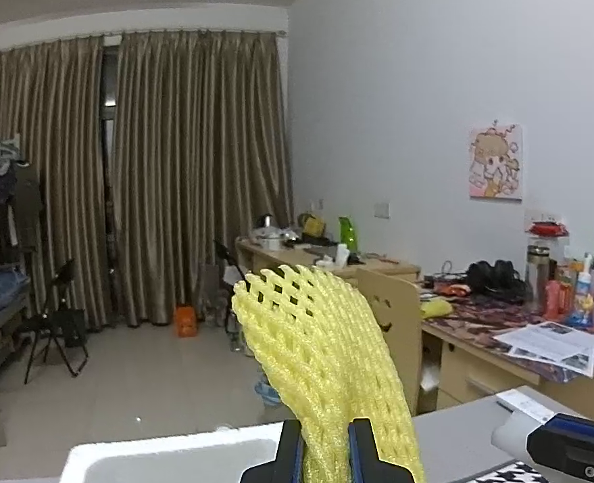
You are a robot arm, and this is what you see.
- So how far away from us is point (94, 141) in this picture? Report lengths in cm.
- That's 339.5 cm.
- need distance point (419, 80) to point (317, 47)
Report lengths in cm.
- 152.1 cm
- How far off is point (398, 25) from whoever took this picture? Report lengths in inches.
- Close to 84.4 in.
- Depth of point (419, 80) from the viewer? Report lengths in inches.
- Its depth is about 79.3 in.
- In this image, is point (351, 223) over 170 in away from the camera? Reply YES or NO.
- NO
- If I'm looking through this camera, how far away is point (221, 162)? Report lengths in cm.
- It's 380.3 cm away.
